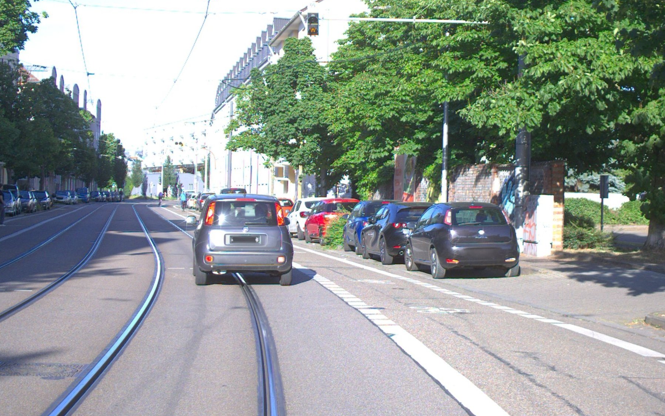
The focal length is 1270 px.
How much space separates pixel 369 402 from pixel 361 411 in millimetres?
420

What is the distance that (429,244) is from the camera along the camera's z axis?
86.6 ft

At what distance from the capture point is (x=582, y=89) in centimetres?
2503

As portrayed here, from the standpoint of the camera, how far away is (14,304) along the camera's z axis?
16760 millimetres

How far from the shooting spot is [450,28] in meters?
34.1

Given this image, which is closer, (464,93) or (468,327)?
(468,327)

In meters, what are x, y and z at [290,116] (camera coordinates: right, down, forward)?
(-1.75, -3.74, 52.16)

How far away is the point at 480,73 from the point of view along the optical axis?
116 ft

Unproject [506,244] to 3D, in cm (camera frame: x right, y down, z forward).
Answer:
(333, 70, 2439)

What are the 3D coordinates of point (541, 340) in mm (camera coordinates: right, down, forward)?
(2246, 1413, 13670)

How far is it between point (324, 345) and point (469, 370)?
2.27 meters

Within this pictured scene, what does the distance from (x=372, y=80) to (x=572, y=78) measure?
23513mm

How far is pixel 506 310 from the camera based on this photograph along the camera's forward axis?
1757cm

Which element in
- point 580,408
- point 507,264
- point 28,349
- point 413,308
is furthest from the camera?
point 507,264

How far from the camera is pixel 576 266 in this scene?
26190 millimetres

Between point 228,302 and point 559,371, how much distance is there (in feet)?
24.8

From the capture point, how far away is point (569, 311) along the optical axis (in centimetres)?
1795

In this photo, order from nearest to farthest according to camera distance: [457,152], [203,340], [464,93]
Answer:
[203,340], [464,93], [457,152]

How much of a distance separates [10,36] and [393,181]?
17941mm

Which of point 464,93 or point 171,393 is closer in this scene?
point 171,393

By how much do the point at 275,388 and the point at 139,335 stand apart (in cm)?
365

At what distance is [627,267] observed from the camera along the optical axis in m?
25.4

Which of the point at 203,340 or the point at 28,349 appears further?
the point at 203,340
